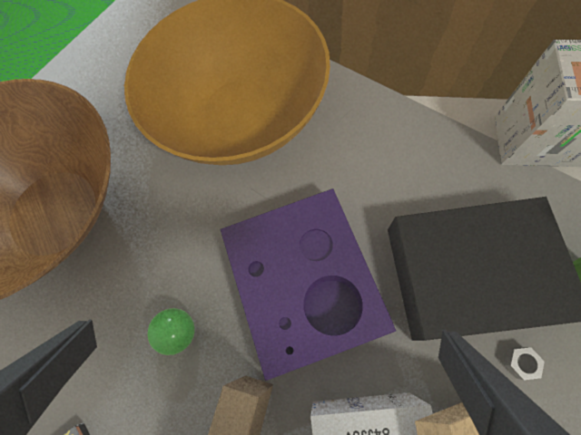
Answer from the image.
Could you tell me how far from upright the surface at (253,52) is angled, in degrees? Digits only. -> 45
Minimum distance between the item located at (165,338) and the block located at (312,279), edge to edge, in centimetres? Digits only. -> 4.1
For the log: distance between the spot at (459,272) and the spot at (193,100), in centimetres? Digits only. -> 27.5
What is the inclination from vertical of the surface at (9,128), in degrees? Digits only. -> 37
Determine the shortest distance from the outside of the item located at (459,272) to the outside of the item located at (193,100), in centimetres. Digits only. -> 9.5
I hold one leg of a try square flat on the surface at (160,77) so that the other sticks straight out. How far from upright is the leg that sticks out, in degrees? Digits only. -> 57
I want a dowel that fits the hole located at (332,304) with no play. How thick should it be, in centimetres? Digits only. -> 4.1
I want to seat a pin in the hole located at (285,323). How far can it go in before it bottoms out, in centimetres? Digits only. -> 0.5
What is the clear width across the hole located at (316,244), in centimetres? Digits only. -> 2.5
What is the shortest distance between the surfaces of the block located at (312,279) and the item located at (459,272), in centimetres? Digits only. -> 1.5
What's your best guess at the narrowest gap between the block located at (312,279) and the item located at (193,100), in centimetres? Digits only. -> 4.1
